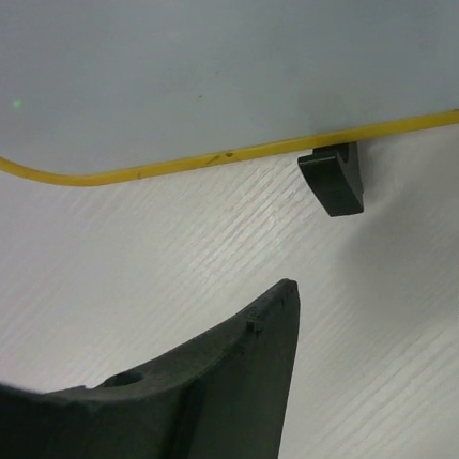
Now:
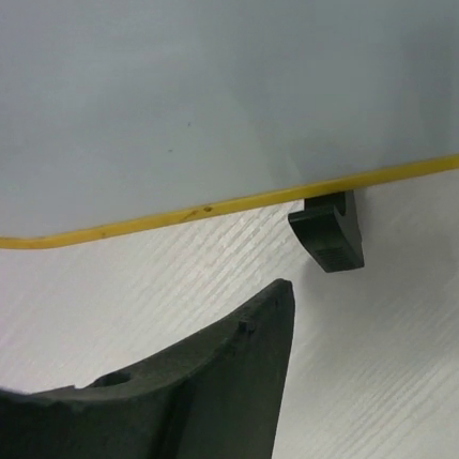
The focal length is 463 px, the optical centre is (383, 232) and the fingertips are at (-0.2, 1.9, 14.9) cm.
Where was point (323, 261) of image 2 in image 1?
[327, 203]
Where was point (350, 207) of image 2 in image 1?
[353, 155]
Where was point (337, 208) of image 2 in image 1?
[340, 154]
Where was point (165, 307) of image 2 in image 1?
[188, 247]
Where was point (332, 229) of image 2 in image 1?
[336, 173]
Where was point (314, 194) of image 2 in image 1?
[322, 144]
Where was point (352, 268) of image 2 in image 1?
[353, 212]
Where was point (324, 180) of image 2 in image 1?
[331, 131]
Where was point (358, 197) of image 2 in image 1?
[361, 147]
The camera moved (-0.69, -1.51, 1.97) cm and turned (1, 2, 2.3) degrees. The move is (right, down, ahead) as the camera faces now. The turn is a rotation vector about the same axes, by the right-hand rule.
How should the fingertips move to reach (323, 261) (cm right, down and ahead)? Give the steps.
Same point in image 1: (327, 203)
Lens distortion: small
Corrected for the turn = (327, 203) rotated by (-1, -2, -2.3) degrees = (310, 214)
Shift in y = 214 - 261 = -47 px
Pixels from centre = 214 - 232 = -18 px
Depth = (focal length * move down - pixels from centre * move ahead) / shift = (463 * (-1.51) - (-18) * 1.97) / (-47) = (-699.13 - (-35.46)) / (-47) = -663.67 / (-47) = 14.1 cm
Right of the camera = (x - centre x) * depth / focal length = (323 - 383) * 14.1 / 463 = -1.8 cm
Down from the camera = (y - centre y) * depth / focal length = (261 - 232) * 14.1 / 463 = 0.9 cm
Offset = (right, down, depth) - fingertips = (-1.8, 0.9, 14.1) - (-0.2, 1.9, 14.9) = (-1.6, -1.0, -0.8) cm
Between the fingers? maybe
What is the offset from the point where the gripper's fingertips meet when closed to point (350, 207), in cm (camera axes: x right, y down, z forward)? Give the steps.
Same point in image 1: (353, 155)
Lens distortion: small
Corrected for the turn = (353, 155) rotated by (-1, -2, -2.3) degrees = (334, 165)
Shift in y = 165 - 207 = -42 px
Pixels from centre = 165 - 232 = -67 px
Depth = (focal length * move down - pixels from centre * move ahead) / shift = (463 * (-1.51) - (-67) * 1.97) / (-42) = (-699.13 - (-131.99)) / (-42) = -567.14 / (-42) = 13.5 cm
Right of the camera = (x - centre x) * depth / focal length = (350 - 383) * 13.5 / 463 = -1.0 cm
Down from the camera = (y - centre y) * depth / focal length = (207 - 232) * 13.5 / 463 = -0.7 cm
Offset = (right, down, depth) - fingertips = (-1.0, -0.7, 13.5) - (-0.2, 1.9, 14.9) = (-0.8, -2.6, -1.4) cm
Between the fingers? no
